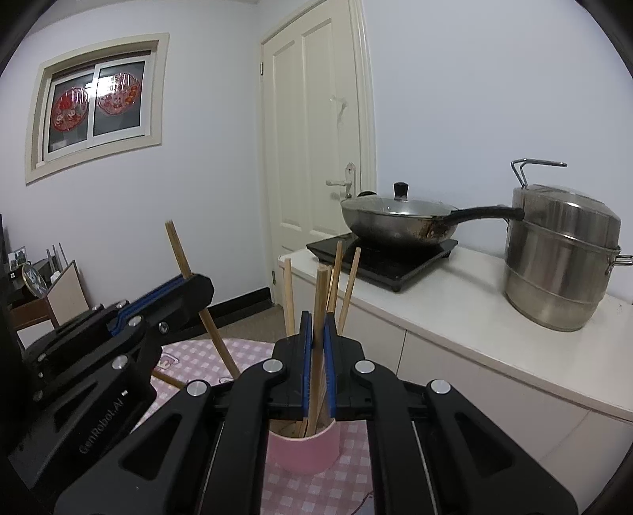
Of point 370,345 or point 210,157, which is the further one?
point 210,157

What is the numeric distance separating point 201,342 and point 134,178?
1284mm

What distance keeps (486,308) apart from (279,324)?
1.437 m

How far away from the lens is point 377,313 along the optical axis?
16.58 inches

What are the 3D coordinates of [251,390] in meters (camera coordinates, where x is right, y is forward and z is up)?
(-0.019, 0.065, -0.040)

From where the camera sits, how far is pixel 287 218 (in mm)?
1488

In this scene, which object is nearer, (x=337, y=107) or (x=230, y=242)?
(x=337, y=107)

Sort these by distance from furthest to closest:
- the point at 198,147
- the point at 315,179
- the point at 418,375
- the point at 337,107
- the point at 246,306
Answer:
1. the point at 246,306
2. the point at 198,147
3. the point at 315,179
4. the point at 337,107
5. the point at 418,375

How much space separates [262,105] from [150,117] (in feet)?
2.510

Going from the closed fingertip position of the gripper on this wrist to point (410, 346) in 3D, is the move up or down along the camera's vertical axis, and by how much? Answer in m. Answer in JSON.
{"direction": "down", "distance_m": 0.112}

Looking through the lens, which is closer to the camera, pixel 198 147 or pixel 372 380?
pixel 372 380

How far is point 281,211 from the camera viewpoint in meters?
1.522

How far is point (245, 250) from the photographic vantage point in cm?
171.7

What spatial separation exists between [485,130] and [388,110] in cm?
37.8

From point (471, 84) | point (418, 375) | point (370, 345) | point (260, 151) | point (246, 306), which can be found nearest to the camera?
point (418, 375)

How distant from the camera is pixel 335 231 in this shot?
1.182 meters

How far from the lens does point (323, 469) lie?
0.653 ft

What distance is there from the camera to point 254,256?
70.04 inches

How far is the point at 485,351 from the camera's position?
273mm

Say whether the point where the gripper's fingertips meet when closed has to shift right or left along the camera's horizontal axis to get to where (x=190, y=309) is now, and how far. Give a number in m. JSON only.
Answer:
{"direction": "left", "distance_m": 0.062}

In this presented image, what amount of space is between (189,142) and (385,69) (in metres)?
1.201

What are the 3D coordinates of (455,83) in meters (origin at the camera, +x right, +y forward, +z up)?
(0.452, 0.540, 0.562)

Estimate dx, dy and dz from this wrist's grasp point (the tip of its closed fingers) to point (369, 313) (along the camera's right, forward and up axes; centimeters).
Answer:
(9.9, 30.7, -6.5)

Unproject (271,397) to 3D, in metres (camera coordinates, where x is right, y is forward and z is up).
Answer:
(-0.014, 0.067, -0.043)

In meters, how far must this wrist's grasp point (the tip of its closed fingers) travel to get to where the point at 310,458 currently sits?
0.162

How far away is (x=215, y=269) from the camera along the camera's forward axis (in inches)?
63.60

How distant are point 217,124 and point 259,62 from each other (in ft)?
1.880
